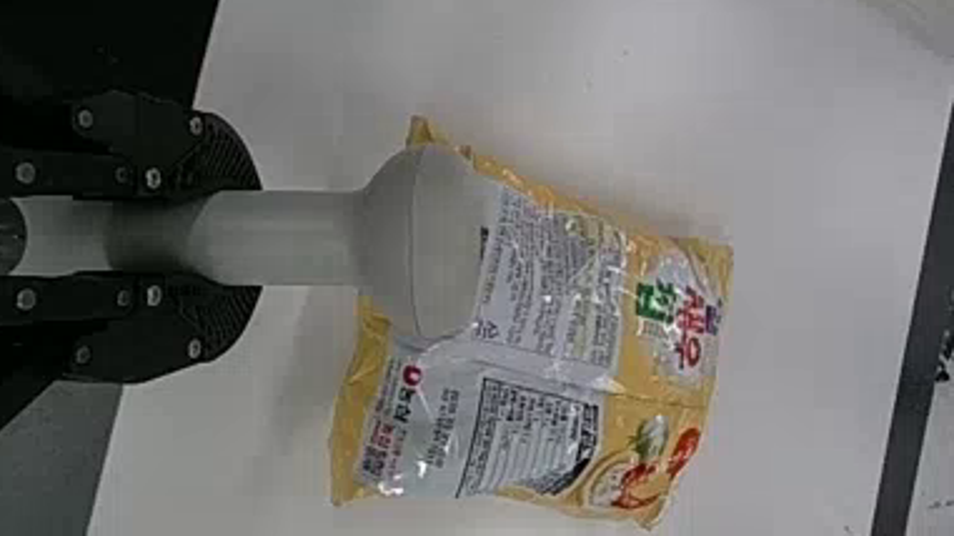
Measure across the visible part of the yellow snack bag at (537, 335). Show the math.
True size: about 15.3 cm
Edge pixels: (501, 494), (569, 199)
Size in pixels = sqrt((569 - 501)^2 + (494 - 199)^2) = 303 px
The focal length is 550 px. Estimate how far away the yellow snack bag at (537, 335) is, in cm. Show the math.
Depth = focal length * true size / size in pixels = 550 * 15.3 / 303 = 27.8 cm
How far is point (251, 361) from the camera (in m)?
0.27
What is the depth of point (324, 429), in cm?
28.8
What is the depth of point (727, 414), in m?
0.40
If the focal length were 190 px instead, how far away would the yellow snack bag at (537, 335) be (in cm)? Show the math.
Depth = focal length * true size / size in pixels = 190 * 15.3 / 303 = 9.6 cm
